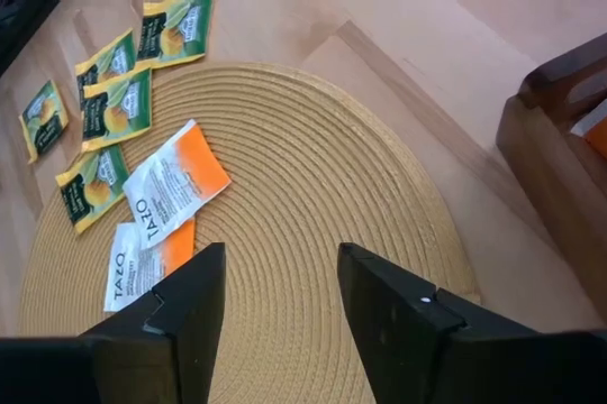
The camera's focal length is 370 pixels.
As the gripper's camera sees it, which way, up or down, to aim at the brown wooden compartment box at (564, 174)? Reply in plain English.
Up, in its own frame.
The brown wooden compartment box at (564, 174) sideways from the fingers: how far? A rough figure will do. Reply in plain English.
Looks like 10 centimeters right.
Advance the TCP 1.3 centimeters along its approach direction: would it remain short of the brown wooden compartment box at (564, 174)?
yes
